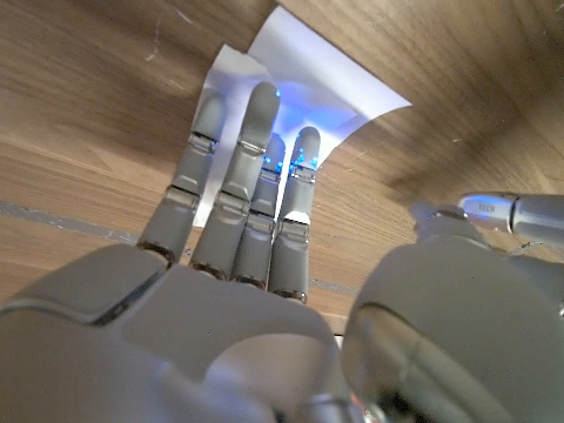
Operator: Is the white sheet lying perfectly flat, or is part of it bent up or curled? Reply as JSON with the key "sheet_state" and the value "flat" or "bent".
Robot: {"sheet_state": "bent"}
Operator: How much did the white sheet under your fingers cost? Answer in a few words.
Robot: Can't tell from the photo.
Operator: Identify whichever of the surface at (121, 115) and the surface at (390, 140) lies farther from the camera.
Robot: The surface at (390, 140)
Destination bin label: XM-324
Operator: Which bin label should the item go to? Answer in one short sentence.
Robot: The item should go to the bin labelled XM-324.
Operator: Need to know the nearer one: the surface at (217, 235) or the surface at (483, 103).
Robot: The surface at (217, 235)
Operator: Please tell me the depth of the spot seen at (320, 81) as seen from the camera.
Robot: Around 12.8 cm
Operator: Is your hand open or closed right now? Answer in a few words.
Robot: Open, with fingers extended.
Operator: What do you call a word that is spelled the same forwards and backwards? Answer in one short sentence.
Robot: It is called a palindrome.
